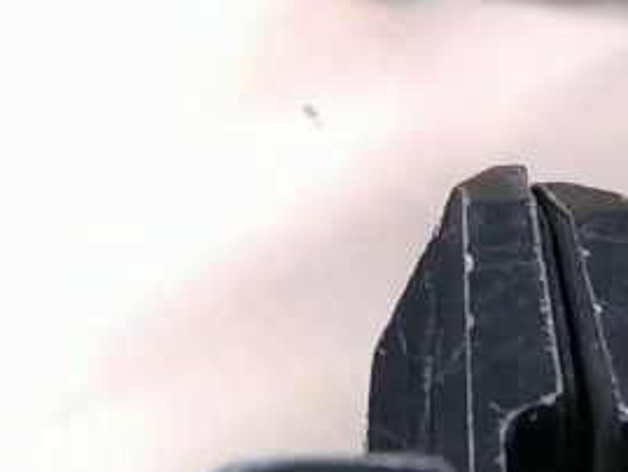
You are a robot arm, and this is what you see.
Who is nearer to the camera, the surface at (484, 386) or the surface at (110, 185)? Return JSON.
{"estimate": "surface at (484, 386)"}

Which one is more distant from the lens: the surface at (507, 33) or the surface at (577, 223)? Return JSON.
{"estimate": "surface at (507, 33)"}

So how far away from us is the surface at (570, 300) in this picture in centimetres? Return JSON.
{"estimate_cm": 7.1}

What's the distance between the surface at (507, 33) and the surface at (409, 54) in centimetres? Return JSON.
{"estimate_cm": 1.5}

